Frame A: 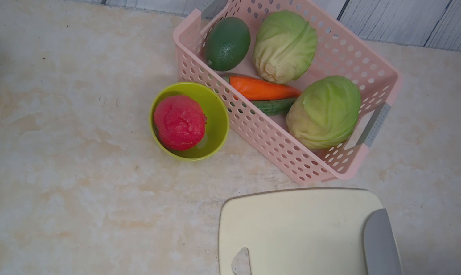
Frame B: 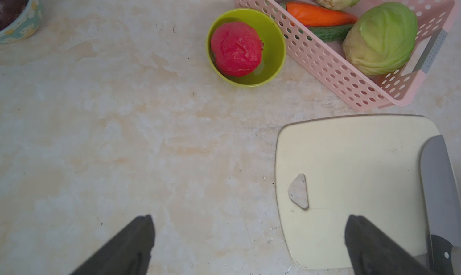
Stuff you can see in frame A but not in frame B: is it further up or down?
Up

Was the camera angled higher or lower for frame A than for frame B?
Higher

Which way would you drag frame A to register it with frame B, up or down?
Up

